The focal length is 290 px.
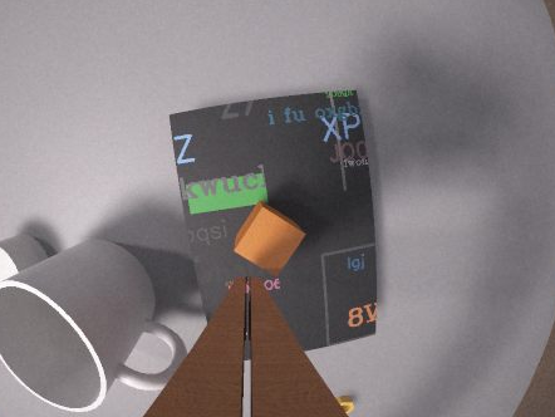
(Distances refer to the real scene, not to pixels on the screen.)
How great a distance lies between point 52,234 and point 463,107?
367 millimetres

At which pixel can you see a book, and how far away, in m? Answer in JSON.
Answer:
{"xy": [301, 184], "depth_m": 0.169}

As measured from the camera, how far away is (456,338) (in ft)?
0.784

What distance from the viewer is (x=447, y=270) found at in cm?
22.4

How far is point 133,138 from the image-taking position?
7.08 inches

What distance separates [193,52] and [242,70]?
3.9cm

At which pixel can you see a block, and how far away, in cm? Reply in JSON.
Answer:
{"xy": [268, 238], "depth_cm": 13.8}

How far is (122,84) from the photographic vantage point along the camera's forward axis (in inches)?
6.80

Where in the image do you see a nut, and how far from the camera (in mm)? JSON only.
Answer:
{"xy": [345, 401], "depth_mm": 223}

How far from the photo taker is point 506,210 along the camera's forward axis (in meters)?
0.225

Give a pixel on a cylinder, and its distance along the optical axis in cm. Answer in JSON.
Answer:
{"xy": [9, 259], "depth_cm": 14.1}

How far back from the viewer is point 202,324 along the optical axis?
20.5 centimetres

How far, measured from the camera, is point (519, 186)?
0.736 feet

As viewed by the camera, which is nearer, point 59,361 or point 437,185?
point 59,361

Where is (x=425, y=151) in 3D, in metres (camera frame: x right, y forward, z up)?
(0.119, 0.206, 0.044)

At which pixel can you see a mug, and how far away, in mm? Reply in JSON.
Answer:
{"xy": [94, 308], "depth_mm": 119}

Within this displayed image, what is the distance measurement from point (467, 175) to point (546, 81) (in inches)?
8.21

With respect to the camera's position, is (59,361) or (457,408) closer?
(59,361)

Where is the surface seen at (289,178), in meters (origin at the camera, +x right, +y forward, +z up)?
(0.007, 0.168, 0.017)

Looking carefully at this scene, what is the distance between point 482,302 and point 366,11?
0.296 metres

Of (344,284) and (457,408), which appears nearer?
(344,284)

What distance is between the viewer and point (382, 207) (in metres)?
0.207
